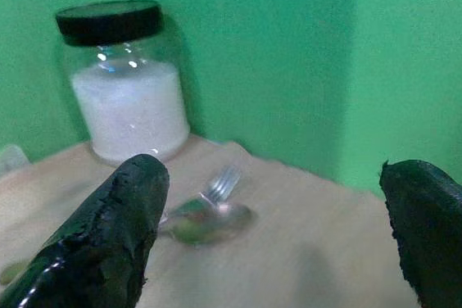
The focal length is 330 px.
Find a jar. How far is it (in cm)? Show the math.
Position in the image: (119, 61)
Edge pixels: (73, 91), (177, 72)
Size in the image = sqrt((177 - 73)^2 + (91 - 72)^2) = 106 px
Physical size: about 10.8 cm
Distance from the camera = focal length * physical size / size in the image = 330 * 10.8 / 106 = 33.6 cm
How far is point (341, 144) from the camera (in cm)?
29.6
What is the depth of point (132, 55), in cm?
32.7
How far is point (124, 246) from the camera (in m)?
0.070
